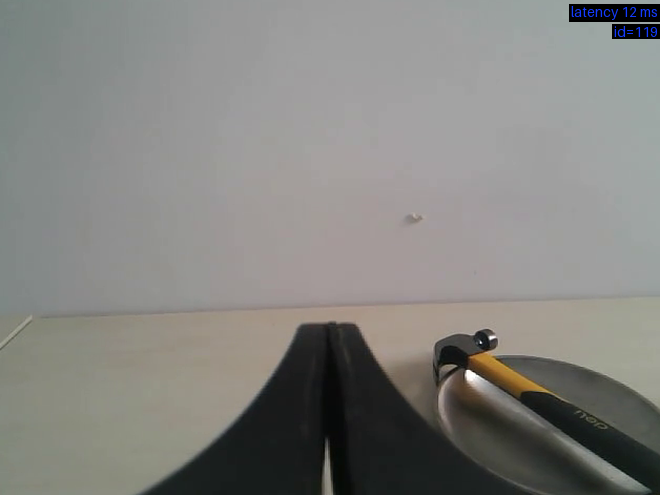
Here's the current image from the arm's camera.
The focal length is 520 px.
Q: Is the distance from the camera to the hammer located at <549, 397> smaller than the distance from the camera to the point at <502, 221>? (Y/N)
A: Y.
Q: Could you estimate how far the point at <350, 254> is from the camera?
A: It's about 68 cm away.
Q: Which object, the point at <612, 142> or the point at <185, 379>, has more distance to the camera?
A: The more distant is the point at <612, 142>.
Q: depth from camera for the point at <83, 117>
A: Somewhere near 59 cm.
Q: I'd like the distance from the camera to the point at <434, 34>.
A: 58 cm or so.
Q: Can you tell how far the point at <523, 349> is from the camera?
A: I'd say 60 cm.
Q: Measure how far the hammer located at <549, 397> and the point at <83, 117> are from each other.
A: Approximately 56 cm.
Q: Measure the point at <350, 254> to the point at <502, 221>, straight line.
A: It comes to 20 cm.
